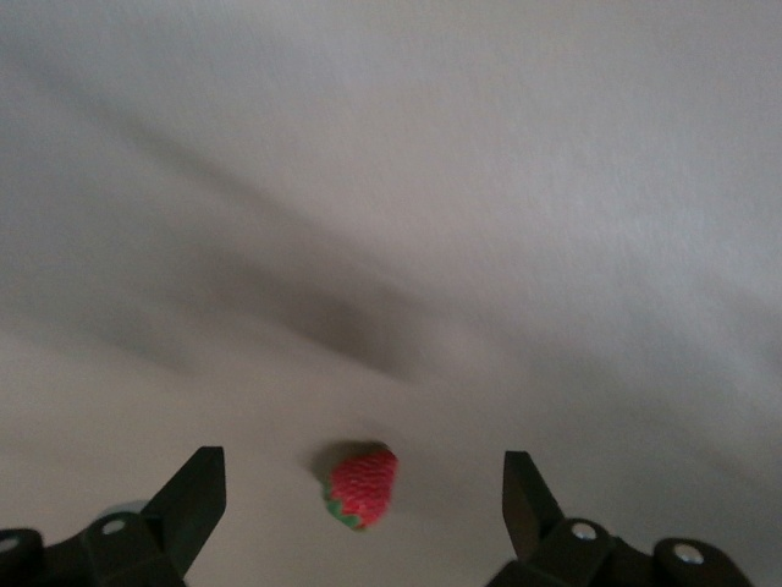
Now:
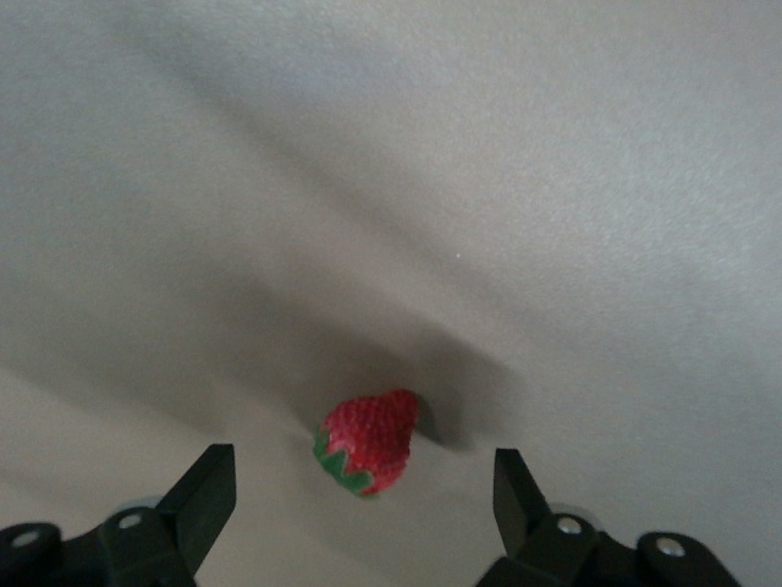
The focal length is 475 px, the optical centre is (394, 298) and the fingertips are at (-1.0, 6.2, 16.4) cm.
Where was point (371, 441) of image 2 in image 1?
[361, 493]
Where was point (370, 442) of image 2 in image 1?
[361, 493]
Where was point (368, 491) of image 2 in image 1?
[358, 526]
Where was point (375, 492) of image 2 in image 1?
[363, 526]
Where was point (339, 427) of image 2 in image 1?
[337, 484]
